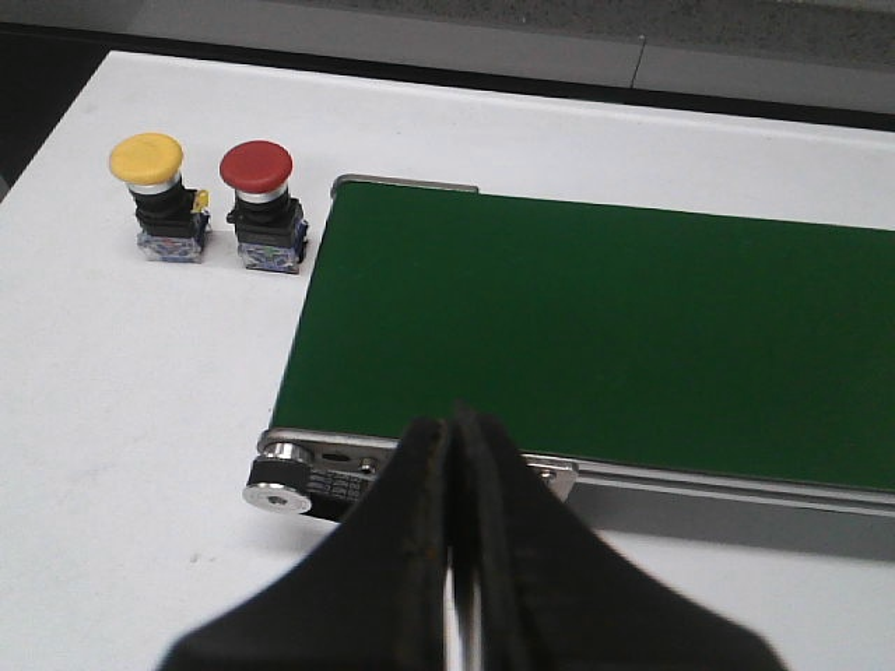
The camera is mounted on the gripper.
direct distance the green conveyor belt at (681, 341)–the red button at (256, 167) = 9.3 in
object width the red button at (256, 167) = 1.5 in
